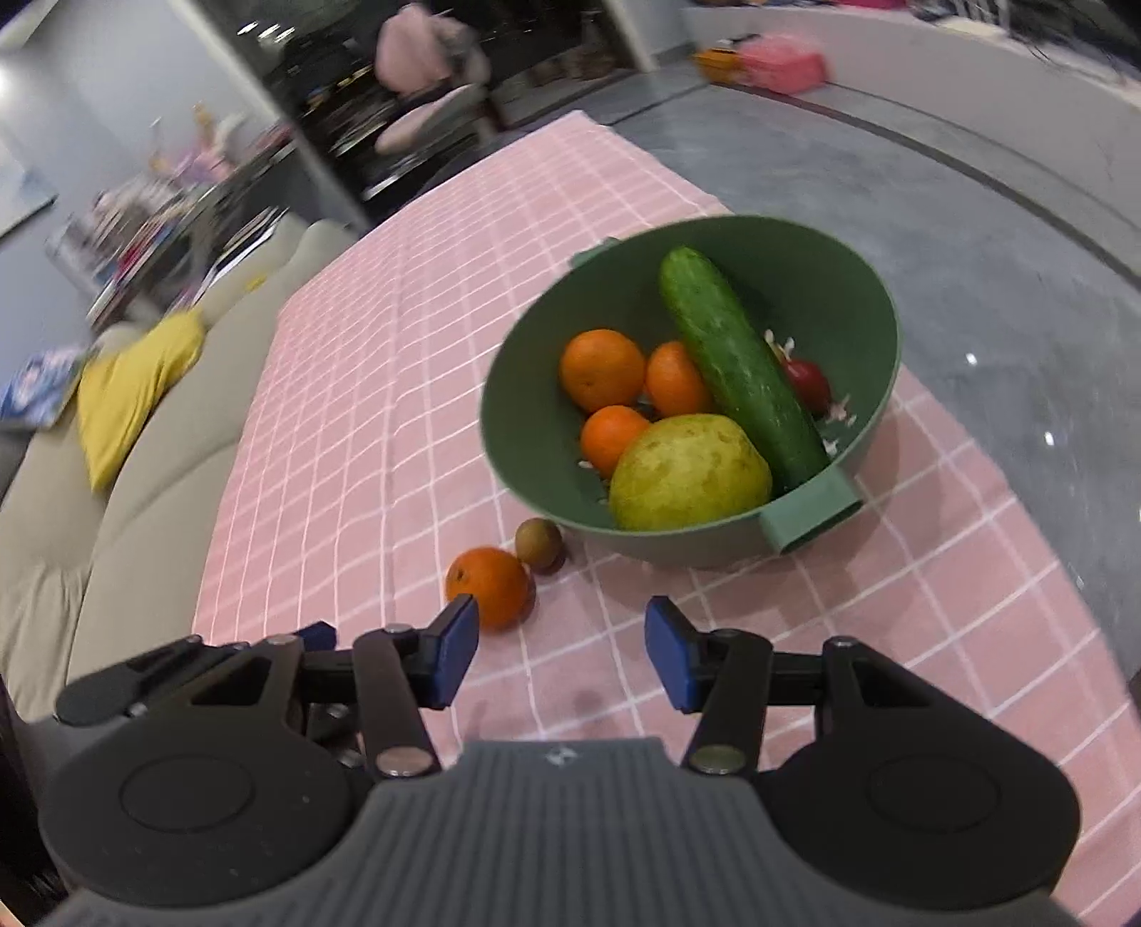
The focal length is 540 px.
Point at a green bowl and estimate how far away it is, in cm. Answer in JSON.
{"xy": [842, 286], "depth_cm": 21.9}
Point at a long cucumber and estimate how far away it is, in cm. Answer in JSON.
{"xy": [742, 371], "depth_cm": 23.2}
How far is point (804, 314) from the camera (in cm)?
26.2
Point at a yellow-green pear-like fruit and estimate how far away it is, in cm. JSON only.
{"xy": [690, 473], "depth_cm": 20.3}
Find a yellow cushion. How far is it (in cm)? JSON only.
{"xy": [136, 393], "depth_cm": 95.6}
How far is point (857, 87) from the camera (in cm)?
122.8
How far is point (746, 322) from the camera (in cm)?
24.2
